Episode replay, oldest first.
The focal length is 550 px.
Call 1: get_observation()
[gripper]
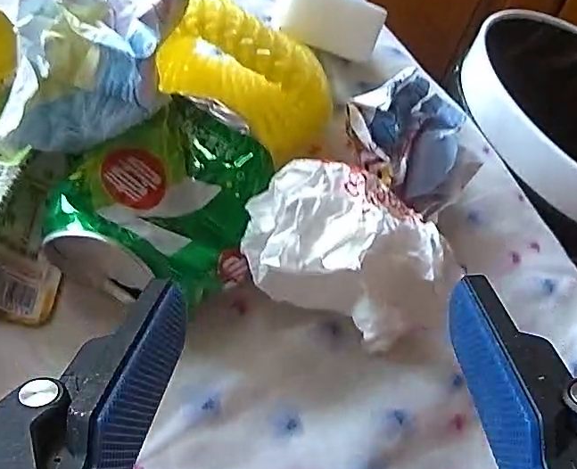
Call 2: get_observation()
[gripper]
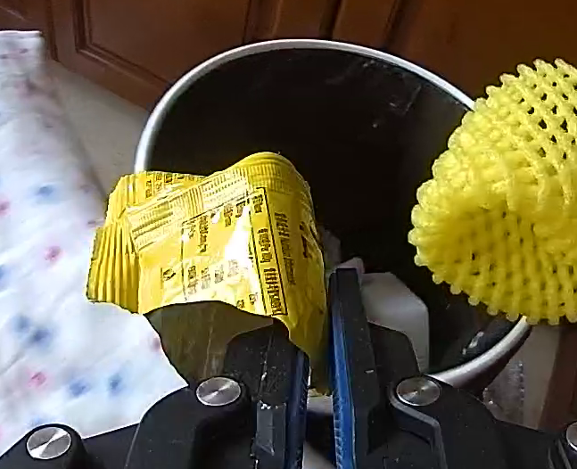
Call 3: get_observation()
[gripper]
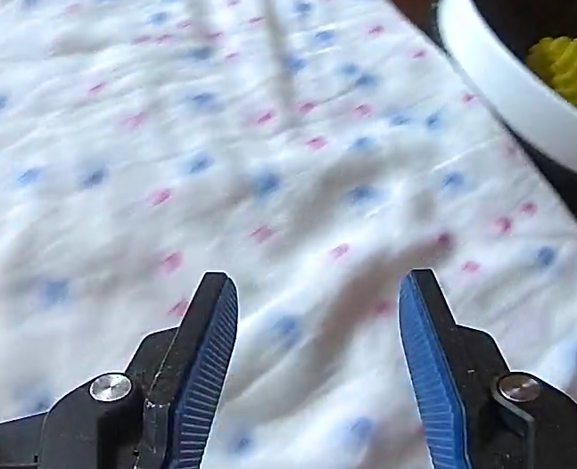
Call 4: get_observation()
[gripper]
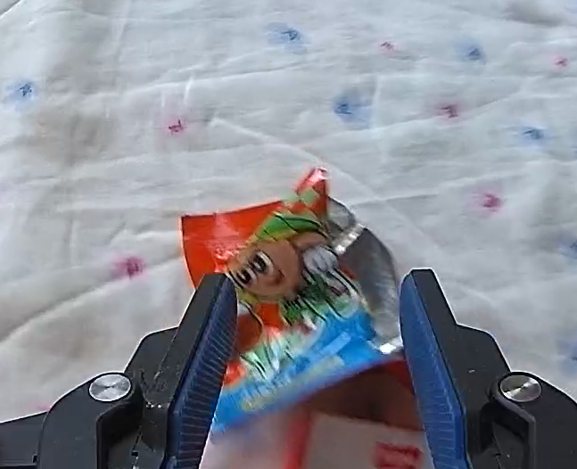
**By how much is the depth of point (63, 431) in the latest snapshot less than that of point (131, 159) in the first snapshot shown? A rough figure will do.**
12 centimetres

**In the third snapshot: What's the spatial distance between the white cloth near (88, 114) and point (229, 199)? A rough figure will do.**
roughly 7 centimetres

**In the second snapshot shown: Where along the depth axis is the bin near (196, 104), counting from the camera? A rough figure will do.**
roughly 26 centimetres

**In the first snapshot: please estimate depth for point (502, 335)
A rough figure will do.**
roughly 9 centimetres

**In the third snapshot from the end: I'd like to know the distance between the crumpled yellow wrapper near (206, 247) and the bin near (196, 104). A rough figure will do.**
roughly 16 centimetres

